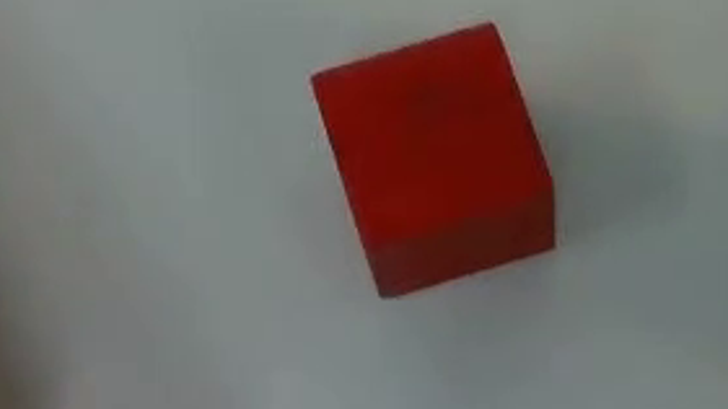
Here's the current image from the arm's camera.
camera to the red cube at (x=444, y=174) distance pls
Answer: That's 382 mm.
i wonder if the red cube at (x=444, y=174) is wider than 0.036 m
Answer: Yes.
